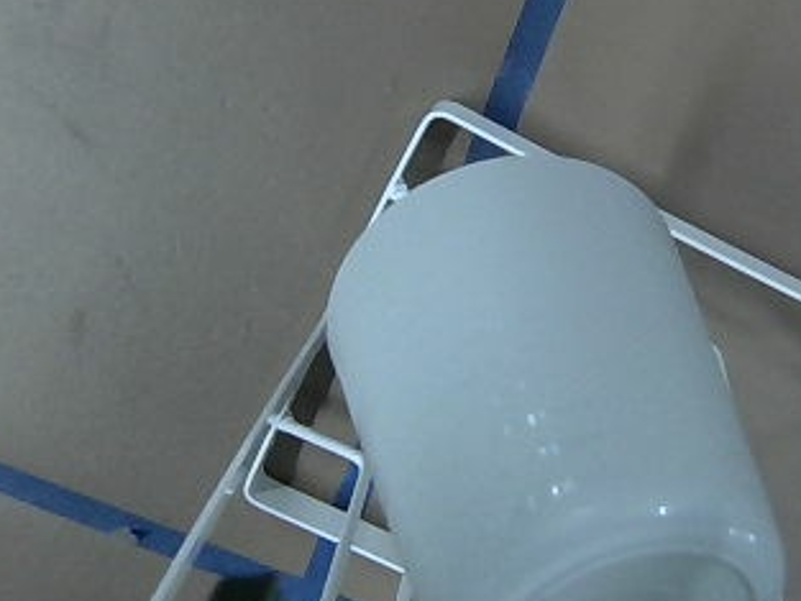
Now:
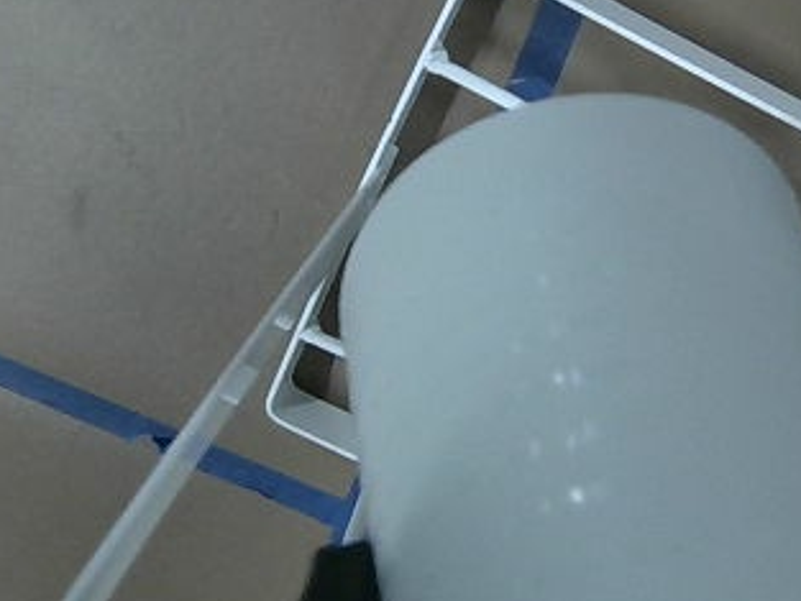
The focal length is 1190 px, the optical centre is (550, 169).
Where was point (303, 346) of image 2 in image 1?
[278, 434]
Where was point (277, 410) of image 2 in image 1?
[252, 494]
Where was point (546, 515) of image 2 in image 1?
[509, 459]
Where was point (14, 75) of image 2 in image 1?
[29, 213]
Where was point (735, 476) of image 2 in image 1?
[631, 430]
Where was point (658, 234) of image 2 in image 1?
[575, 284]
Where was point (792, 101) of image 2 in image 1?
[668, 219]
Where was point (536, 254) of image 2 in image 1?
[493, 300]
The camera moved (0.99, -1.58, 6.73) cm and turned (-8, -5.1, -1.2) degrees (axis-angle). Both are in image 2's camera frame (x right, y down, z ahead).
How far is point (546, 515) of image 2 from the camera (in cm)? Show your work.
Match in image 1: (509, 459)
Lens distortion: small
With the camera's turn undone = (509, 459) rotated by (8, 5.1, 1.2) degrees = (611, 288)
Parallax in y = 288 - 515 = -227 px
Pixels from centre = 288 - 169 = 119 px
Depth = (focal length × move down - pixels from centre × move ahead) / parallax = (1190 × (-1.58) - 119 × 6.73) / (-227) = (-1880.2 - 800.87) / (-227) = -2681.07 / (-227) = 11.8 cm
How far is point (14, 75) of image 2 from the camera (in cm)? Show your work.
Match in image 1: (29, 213)
Lens distortion: small
With the camera's turn undone = (29, 213) rotated by (8, 5.1, 1.2) degrees = (150, 38)
Parallax in x = 150 - 14 = 136 px
Pixels from centre = 150 - 550 = -400 px
Depth = (focal length × move right - pixels from centre × move ahead) / parallax = (1190 × 0.99 - (-400) × 6.73) / 136 = (1178.1 - (-2692)) / 136 = 3870.1 / 136 = 28.5 cm
